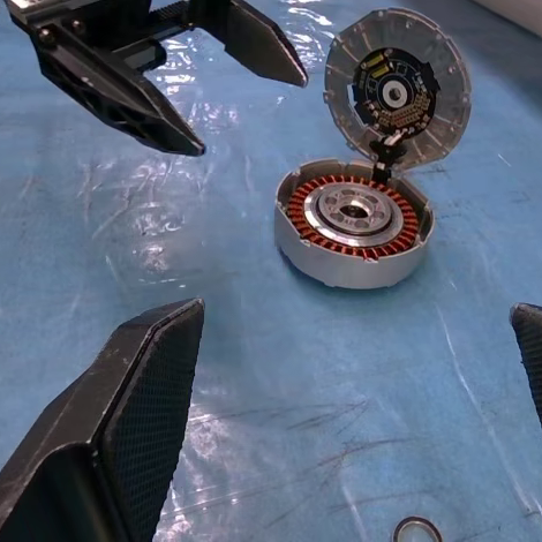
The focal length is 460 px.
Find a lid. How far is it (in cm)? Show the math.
Pixel: (396, 72)
Opposite edges: (363, 19), (433, 159)
Size in the image = sqrt((433 - 363)**2 + (159 - 19)**2) = 157 px
Real size ~ 8.7 cm
Distance from the camera = focal length * real size / size in the image = 460 * 8.7 / 157 = 25.5 cm
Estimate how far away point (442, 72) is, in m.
0.237
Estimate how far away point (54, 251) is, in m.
0.270
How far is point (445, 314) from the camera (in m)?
0.262
